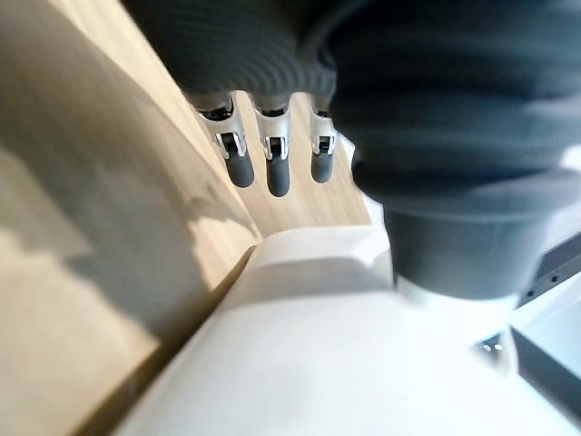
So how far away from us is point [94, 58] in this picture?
Roughly 7.9 centimeters.
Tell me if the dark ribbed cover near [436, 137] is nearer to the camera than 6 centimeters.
Yes.
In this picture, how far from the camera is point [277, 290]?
That's 8.2 centimeters.
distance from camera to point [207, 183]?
About 14.3 centimeters from the camera.
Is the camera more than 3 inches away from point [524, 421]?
No.
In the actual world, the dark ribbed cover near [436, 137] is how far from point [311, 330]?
They're about 4.6 centimeters apart.
